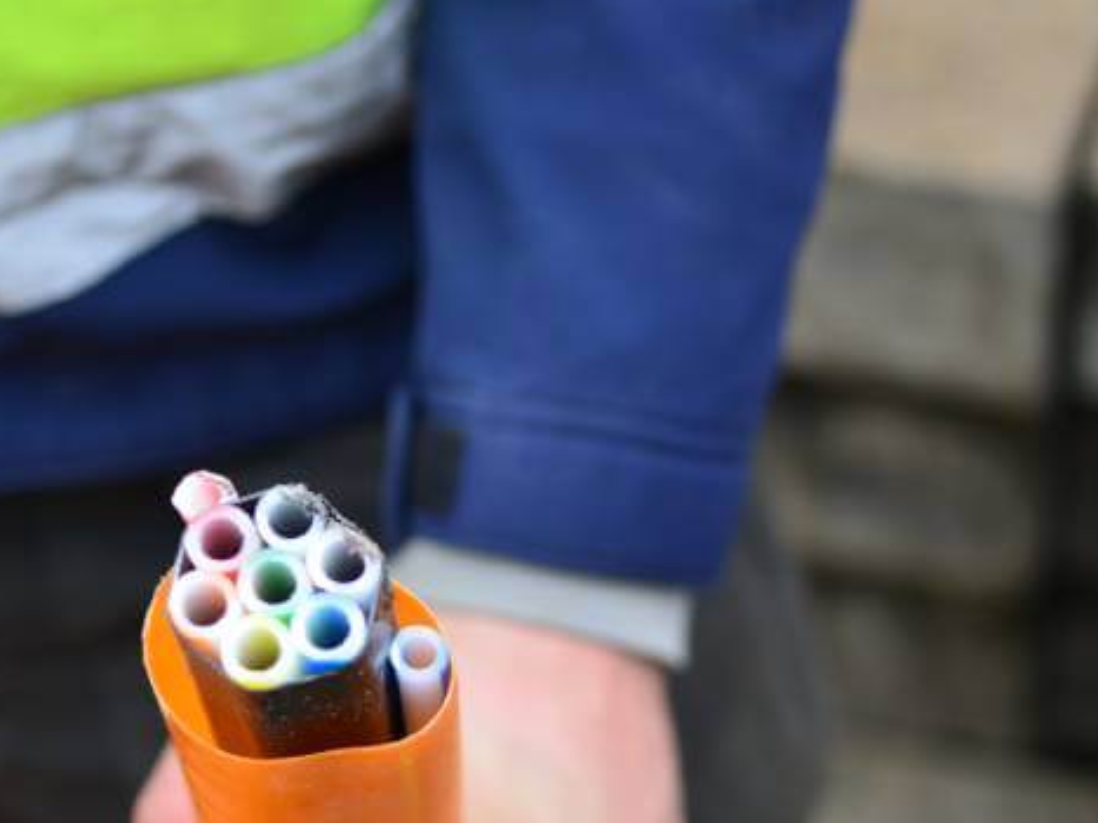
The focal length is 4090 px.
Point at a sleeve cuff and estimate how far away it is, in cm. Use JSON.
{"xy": [565, 490], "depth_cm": 118.7}
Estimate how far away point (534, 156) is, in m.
1.18
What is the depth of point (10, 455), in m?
1.24
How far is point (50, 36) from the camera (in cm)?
116.4
